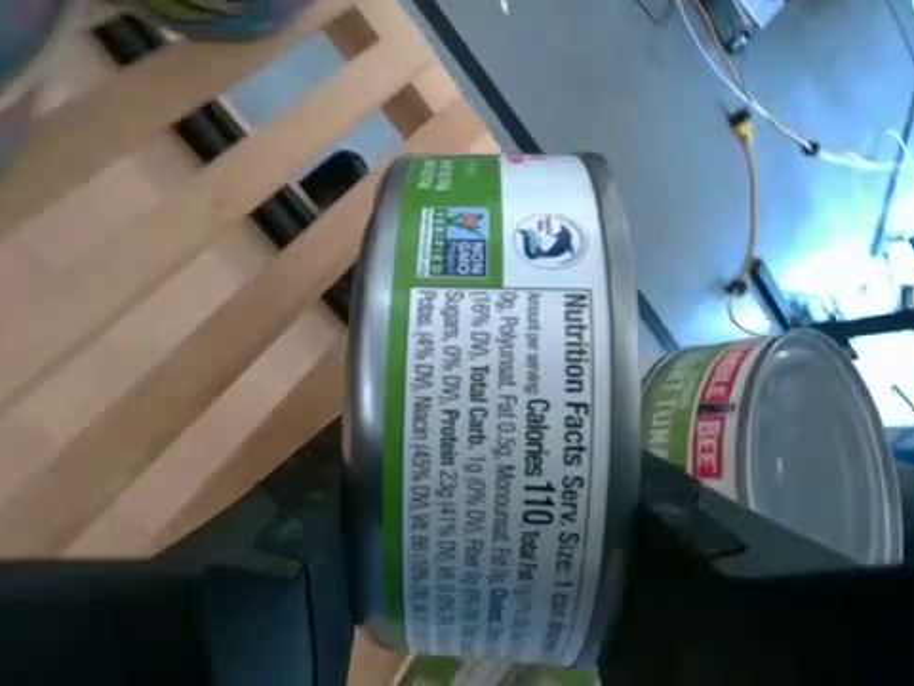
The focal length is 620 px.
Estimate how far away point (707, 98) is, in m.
2.35
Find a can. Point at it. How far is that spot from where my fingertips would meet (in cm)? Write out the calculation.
Where the fingertips would meet: at (451, 447), depth: about 10.9 cm
Can: at (494, 378), depth: about 7.2 cm
Forward = object depth - fingertip depth = 7.2 - 10.9 = -3.7 cm
Right of the fingertips: about 0.1 cm
Down from the fingertips: about -1.4 cm
Straight-line distance = sqrt(forward^2 + right^2 + down^2) = sqrt((-3.7)^2 + 0.1^2 + (-1.4)^2) = 4.0 cm
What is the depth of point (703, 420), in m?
0.15
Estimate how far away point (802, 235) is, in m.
2.63
